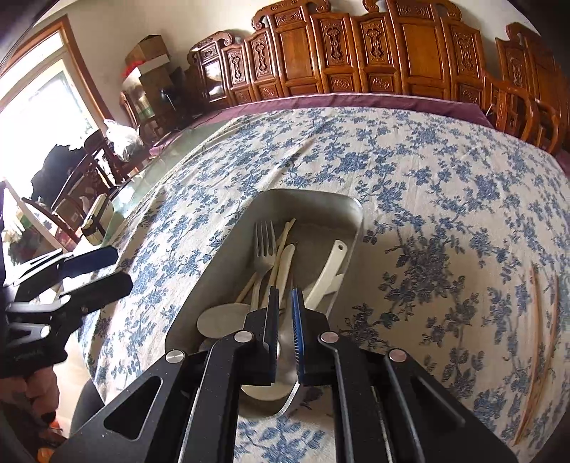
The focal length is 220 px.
Query: Tell me the distance between the camera and the spot at (x=254, y=111).
Result: Around 108.1 cm
Query: From where the camera stands, is the spot at (x=210, y=333) or the spot at (x=319, y=198) closer?
Result: The spot at (x=210, y=333)
Query: Tell me how far into the scene the spot at (x=292, y=139) sits, measured from the camera.
Result: Around 44.2 cm
Query: Out of the spot at (x=372, y=357) and the spot at (x=140, y=97), which one is the farther away?
Result: The spot at (x=140, y=97)
Query: What's the 3D distance the spot at (x=372, y=357) to the spot at (x=319, y=198)?
Result: Around 17.8 cm
Query: Give me the depth of the spot at (x=399, y=412).
Result: Around 4.2 cm
Query: Roughly how far is the spot at (x=140, y=97) from the spot at (x=254, y=111) in the actual scene?
Result: Around 115.2 cm
